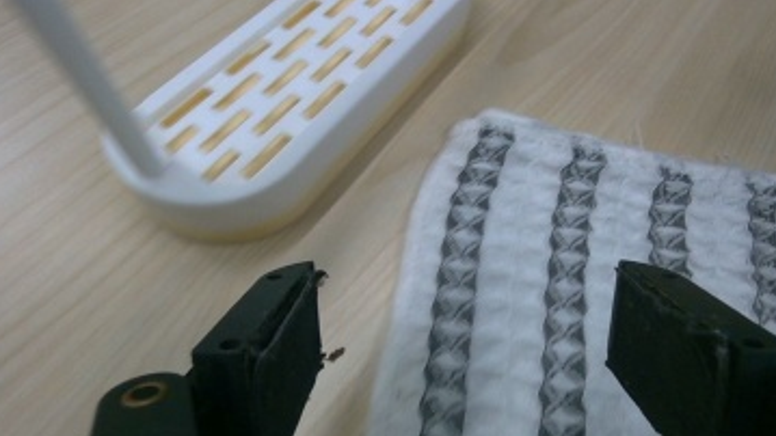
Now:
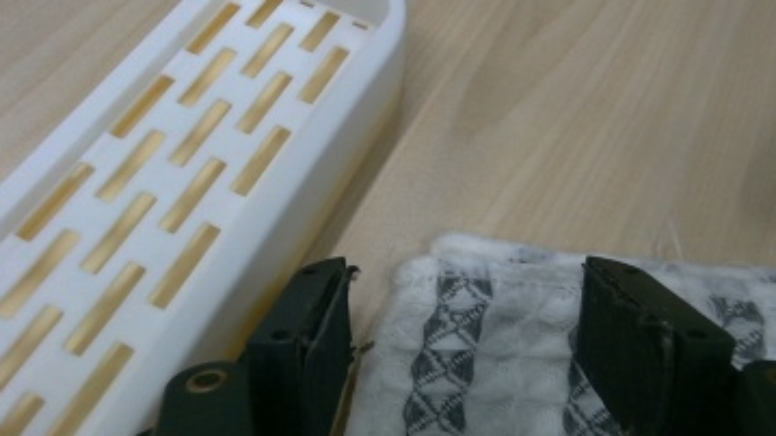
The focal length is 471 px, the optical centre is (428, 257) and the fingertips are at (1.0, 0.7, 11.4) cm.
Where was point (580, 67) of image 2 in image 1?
[589, 34]
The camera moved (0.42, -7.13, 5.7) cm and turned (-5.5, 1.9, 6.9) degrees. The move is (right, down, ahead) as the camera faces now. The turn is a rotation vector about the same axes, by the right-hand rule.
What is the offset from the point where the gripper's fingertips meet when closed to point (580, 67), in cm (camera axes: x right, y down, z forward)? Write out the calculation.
Same point in image 1: (589, 34)
Lens distortion: small
Corrected for the turn = (589, 34) rotated by (5.5, -1.9, -6.9) degrees = (548, -39)
Shift in y = -39 - 67 = -106 px
Pixels from centre = -39 - 257 = -296 px
Depth = (focal length * move down - pixels from centre * move ahead) / shift = (471 * (-7.13) - (-296) * 5.7) / (-106) = (-3358.23 - (-1687.2)) / (-106) = -1671.03 / (-106) = 15.8 cm
Right of the camera = (x - centre x) * depth / focal length = (580 - 428) * 15.8 / 471 = 5.1 cm
Down from the camera = (y - centre y) * depth / focal length = (67 - 257) * 15.8 / 471 = -6.4 cm
Offset = (right, down, depth) - fingertips = (5.1, -6.4, 15.8) - (1.0, 0.7, 11.4) = (4.1, -7.1, 4.4) cm
Between the fingers? no
